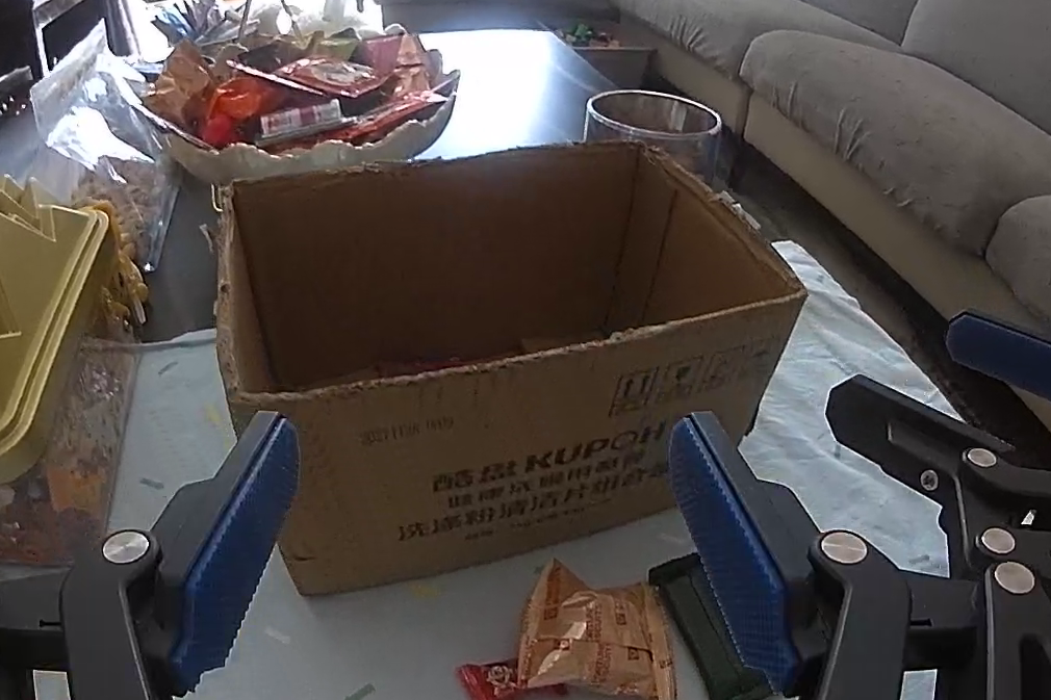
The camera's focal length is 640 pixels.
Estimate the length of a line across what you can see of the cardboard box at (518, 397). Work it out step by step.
Physical span ≈ 20.1 cm
Edges: (491, 155), (536, 548)
Apparent span = √((536 - 491)² + (548 - 155)²) = 396 px
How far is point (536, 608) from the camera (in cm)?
24.2
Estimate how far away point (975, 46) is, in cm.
115.8
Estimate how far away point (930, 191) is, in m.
0.821
